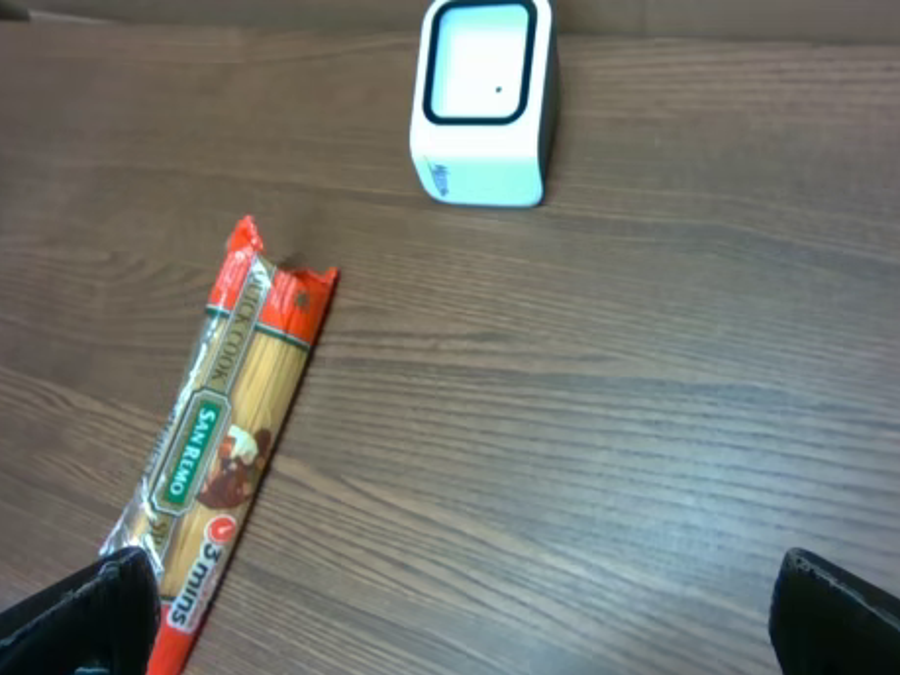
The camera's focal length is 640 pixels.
Can you see if the spaghetti pack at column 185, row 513 is left of the fingertips? Reply YES or NO. YES
Robot, how far forward along the gripper's axis is the spaghetti pack from your fingertips? Answer in millimeters. 248
